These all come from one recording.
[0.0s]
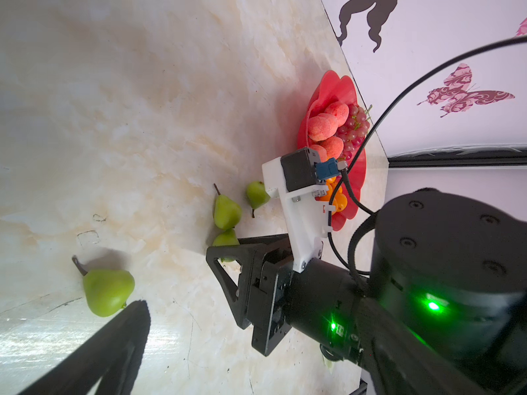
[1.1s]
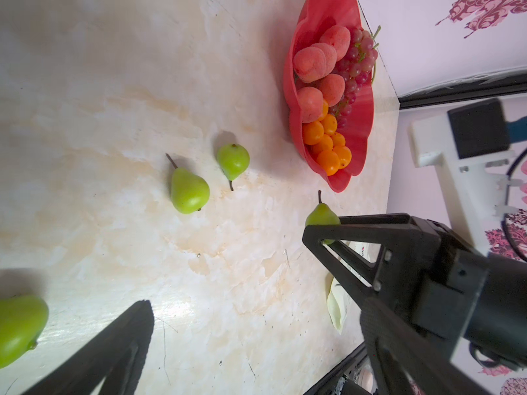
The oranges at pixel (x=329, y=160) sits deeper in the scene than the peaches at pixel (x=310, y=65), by 46 millimeters.
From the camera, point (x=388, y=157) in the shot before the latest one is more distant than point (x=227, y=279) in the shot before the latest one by 707 millimeters.
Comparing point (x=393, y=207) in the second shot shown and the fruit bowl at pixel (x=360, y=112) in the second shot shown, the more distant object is point (x=393, y=207) in the second shot shown.
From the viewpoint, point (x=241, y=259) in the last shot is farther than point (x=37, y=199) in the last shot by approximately 133 millimeters.
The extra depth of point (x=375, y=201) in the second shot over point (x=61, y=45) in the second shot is 511 millimeters.
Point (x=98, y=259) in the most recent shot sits 152 millimeters from the camera.
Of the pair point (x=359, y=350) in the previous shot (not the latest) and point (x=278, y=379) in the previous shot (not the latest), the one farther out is point (x=278, y=379) in the previous shot (not the latest).
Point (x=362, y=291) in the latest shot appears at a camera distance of 161 millimeters.
